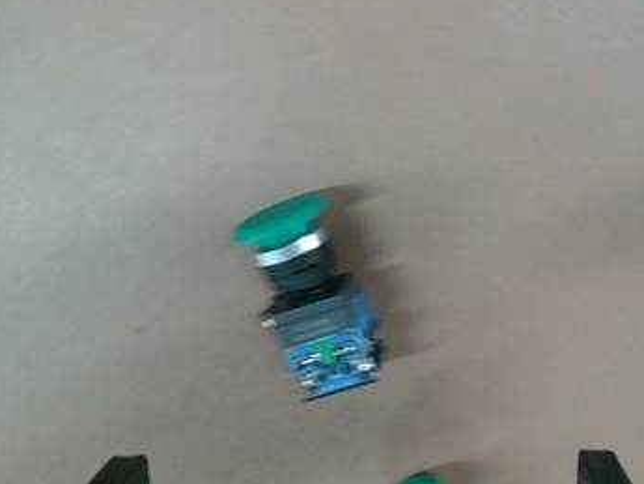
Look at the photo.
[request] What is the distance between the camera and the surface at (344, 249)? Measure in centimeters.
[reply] 31.3
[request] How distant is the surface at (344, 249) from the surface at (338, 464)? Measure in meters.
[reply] 0.102
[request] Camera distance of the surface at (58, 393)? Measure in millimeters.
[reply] 360
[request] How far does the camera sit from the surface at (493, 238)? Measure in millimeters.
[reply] 296
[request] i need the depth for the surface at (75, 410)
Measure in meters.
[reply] 0.361
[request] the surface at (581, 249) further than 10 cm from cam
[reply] Yep
